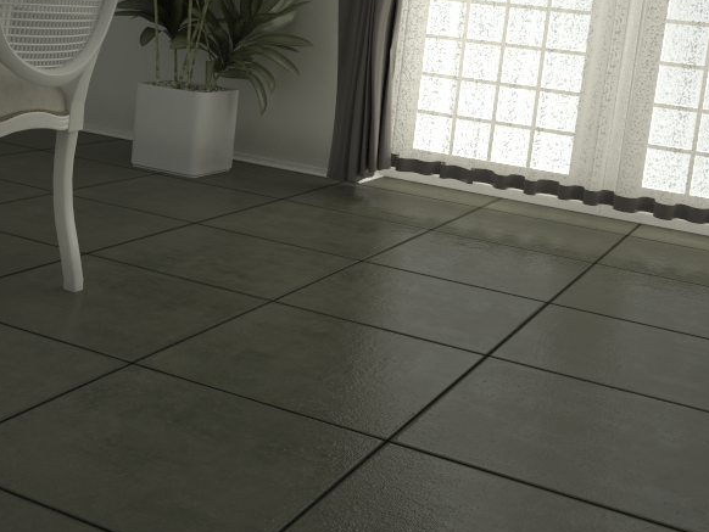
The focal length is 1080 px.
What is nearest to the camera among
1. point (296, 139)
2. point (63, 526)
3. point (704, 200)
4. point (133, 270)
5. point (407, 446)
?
point (63, 526)

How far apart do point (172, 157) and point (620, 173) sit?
1773mm

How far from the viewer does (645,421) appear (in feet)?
7.67

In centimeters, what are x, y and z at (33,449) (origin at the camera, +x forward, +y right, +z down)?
(185, -55, 31)

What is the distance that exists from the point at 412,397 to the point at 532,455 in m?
0.31

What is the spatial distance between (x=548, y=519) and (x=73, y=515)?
0.77m

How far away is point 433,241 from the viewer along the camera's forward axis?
3.74m

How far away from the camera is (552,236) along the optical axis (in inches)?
159

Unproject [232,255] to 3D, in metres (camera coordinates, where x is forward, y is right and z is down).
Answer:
(3.25, -0.37, -0.03)

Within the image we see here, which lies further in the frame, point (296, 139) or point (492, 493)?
point (296, 139)

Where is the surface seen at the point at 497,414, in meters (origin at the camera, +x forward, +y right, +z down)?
(2.27, 0.29, 0.30)

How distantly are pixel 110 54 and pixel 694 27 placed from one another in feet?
8.90

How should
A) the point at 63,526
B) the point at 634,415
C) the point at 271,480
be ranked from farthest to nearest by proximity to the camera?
the point at 634,415
the point at 271,480
the point at 63,526

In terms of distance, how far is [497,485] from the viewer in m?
1.96

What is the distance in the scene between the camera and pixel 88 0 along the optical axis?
247 cm

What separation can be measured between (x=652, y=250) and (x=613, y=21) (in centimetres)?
87

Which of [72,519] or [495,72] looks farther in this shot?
[495,72]

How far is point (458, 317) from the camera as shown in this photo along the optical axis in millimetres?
2906

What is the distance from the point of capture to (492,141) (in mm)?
4388

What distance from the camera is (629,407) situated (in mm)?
2412

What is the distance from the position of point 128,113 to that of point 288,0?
3.53 feet

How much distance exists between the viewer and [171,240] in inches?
131

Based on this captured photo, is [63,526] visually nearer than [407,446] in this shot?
Yes
